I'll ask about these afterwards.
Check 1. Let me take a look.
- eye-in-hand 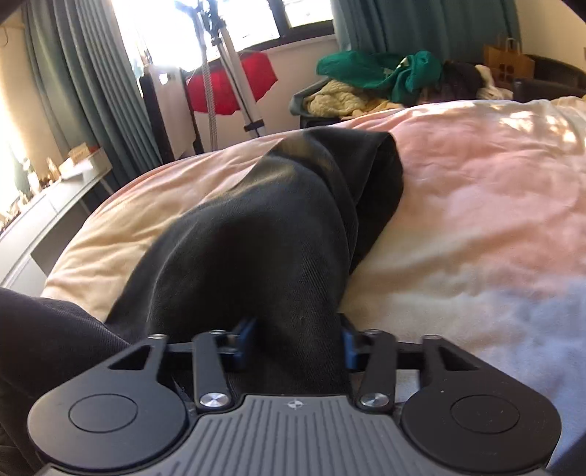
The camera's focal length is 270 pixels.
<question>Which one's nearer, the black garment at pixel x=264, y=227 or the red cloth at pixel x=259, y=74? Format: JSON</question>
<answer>{"answer": "black garment"}</answer>
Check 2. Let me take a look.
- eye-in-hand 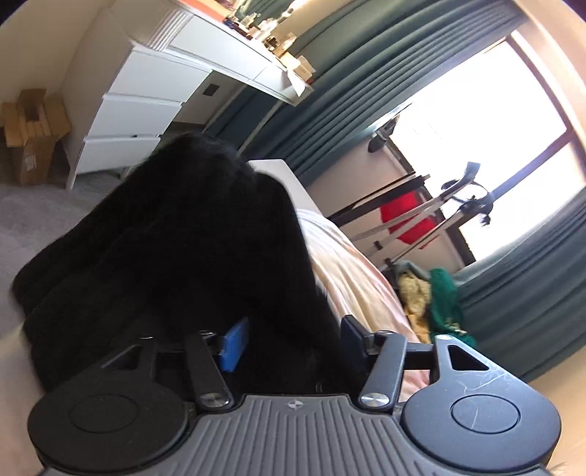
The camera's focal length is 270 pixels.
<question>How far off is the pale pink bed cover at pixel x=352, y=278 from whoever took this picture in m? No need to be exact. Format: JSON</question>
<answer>{"answer_m": 0.54}</answer>
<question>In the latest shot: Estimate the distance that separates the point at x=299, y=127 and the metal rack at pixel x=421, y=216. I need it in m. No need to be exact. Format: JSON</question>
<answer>{"answer_m": 0.97}</answer>
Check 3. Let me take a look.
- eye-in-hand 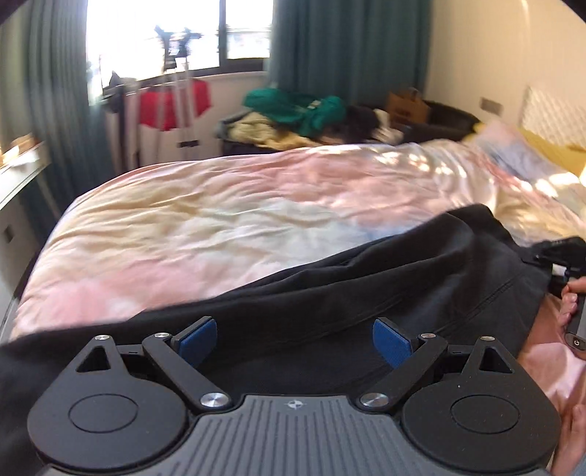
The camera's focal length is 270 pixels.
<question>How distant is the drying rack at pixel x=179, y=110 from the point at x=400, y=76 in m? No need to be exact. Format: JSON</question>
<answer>{"answer_m": 1.61}</answer>
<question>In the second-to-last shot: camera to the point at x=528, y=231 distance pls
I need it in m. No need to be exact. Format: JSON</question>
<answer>{"answer_m": 1.27}</answer>
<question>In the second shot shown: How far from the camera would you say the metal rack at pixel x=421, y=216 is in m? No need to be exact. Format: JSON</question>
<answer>{"answer_m": 1.16}</answer>
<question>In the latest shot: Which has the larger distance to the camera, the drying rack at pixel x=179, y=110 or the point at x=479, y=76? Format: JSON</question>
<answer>{"answer": "point at x=479, y=76"}</answer>
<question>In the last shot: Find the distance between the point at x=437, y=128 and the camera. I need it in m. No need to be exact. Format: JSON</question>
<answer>{"answer_m": 1.19}</answer>
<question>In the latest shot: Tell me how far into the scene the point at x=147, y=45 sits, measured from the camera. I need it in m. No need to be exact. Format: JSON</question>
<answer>{"answer_m": 1.17}</answer>
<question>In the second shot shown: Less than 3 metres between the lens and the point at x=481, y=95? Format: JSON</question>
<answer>{"answer": true}</answer>
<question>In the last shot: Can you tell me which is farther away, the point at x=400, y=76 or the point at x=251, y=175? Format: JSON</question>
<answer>{"answer": "point at x=400, y=76"}</answer>
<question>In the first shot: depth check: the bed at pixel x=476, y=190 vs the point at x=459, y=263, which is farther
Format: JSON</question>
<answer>{"answer": "bed at pixel x=476, y=190"}</answer>
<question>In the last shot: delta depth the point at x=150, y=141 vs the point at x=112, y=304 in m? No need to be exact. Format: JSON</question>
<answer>{"answer_m": 0.83}</answer>
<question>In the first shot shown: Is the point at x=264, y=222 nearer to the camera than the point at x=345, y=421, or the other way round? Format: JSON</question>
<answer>{"answer": "point at x=345, y=421"}</answer>
